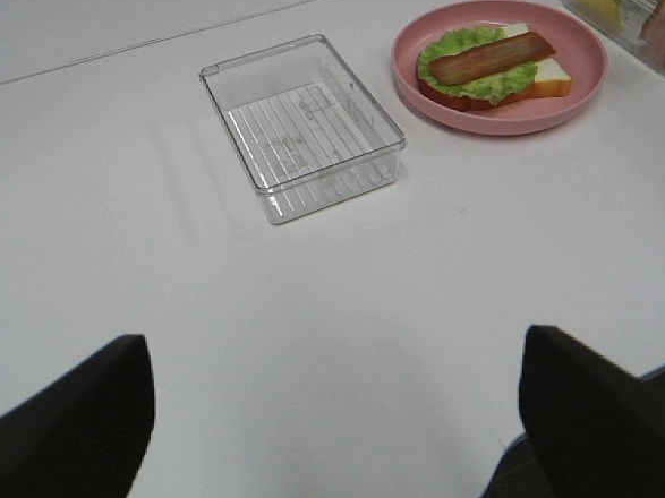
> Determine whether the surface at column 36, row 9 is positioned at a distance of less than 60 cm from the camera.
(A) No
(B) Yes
(A)
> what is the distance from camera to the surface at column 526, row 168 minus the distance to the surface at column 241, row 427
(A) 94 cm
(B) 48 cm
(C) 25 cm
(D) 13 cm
(D)
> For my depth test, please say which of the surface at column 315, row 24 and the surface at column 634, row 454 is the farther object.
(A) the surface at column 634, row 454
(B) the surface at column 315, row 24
(B)
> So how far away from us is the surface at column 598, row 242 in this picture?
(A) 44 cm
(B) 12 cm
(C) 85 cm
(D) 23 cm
(A)
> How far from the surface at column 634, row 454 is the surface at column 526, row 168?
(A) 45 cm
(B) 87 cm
(A)
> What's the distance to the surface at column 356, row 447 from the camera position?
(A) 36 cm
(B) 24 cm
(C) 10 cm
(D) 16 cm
(A)
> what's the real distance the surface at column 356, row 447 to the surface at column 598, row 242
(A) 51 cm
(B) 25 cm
(B)
